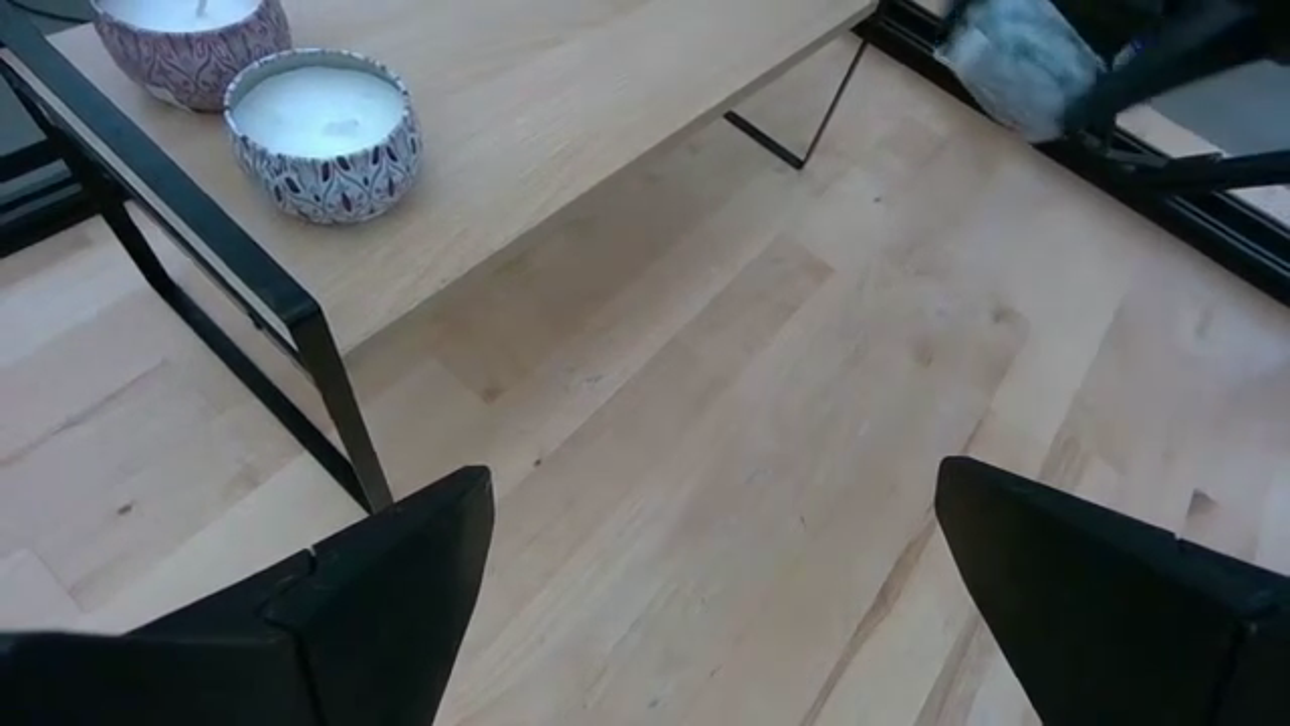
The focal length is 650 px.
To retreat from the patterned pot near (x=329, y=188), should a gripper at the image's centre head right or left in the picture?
right

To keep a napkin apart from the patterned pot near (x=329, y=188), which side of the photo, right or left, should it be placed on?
right

